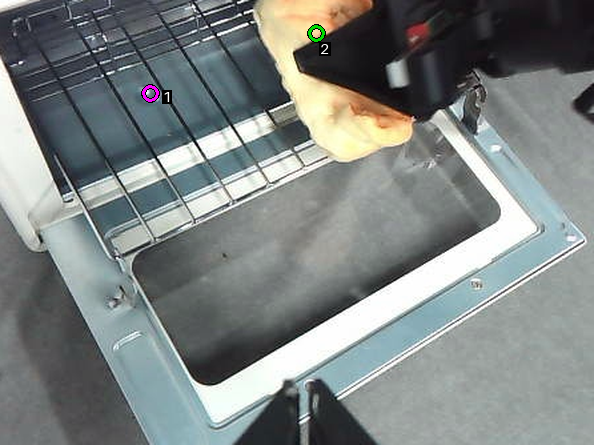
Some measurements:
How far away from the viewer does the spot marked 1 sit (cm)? 40.0
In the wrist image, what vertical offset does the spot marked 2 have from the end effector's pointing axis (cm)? 6.9 up
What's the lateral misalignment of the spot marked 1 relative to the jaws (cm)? 10.2 to the left
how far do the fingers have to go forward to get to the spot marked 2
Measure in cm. 21.9
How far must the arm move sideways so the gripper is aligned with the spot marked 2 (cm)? 0.6 to the right
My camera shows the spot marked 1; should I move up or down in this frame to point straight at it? up
